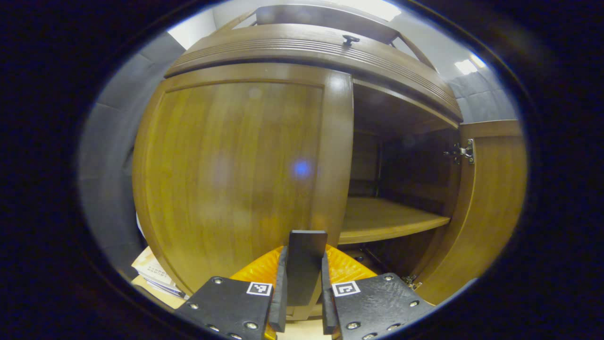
From where the picture was taken, point (340, 81) is about 6 in away.
The camera is separated from point (350, 66) by 6 in.
The distance from the camera to point (332, 222) is 5 in.
The range from the camera to point (282, 102) is 5 in.
The distance from the camera to point (302, 238) comes out to 4 in.
For point (199, 151) versus point (297, 251), the deeper object is point (199, 151).
The direct distance between point (340, 81) and point (332, 222) works out to 7 in.
